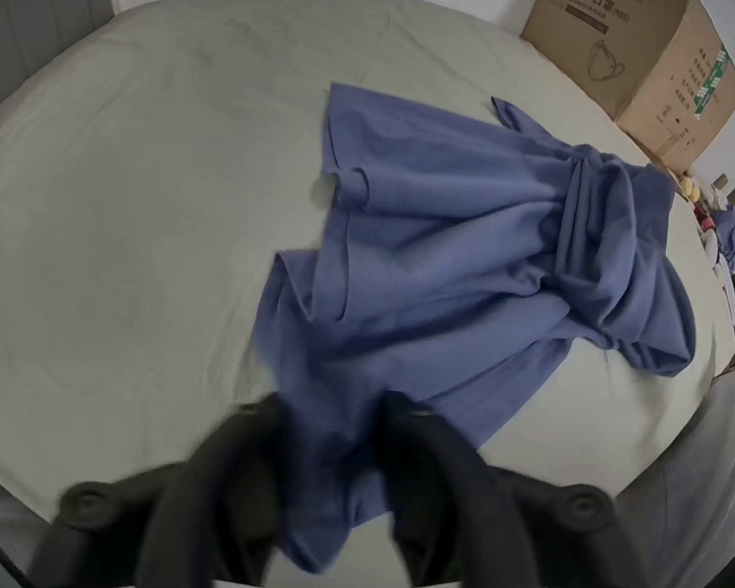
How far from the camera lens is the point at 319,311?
14.6 cm

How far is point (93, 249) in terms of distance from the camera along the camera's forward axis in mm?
118

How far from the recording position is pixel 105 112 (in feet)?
0.534

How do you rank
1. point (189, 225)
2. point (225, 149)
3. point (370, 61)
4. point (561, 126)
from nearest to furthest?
point (189, 225) < point (225, 149) < point (370, 61) < point (561, 126)

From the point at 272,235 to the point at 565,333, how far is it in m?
0.204

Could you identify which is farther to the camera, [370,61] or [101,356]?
[370,61]

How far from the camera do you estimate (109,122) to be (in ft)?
0.520

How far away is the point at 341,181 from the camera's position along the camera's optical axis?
17.2 centimetres

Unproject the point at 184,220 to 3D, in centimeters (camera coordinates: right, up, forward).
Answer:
(-10.5, 4.1, 13.9)

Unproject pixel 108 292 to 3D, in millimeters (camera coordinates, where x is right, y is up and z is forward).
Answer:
(-140, -2, 114)

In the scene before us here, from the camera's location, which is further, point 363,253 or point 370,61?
point 370,61

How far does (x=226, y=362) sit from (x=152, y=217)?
3.96 inches

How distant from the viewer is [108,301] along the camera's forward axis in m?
0.112

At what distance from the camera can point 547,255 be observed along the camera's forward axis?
202 millimetres

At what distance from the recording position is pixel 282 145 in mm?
176

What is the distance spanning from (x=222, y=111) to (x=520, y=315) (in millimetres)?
269

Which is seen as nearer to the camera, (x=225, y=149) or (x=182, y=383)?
(x=182, y=383)

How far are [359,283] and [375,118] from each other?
0.542 ft

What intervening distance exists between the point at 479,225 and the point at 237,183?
16.2 centimetres

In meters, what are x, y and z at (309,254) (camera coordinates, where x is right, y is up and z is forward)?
(-0.030, 0.021, 0.147)

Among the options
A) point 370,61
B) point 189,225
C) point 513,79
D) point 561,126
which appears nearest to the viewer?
point 189,225

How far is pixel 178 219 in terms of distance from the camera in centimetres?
13.9

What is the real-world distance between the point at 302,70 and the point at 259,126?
111mm
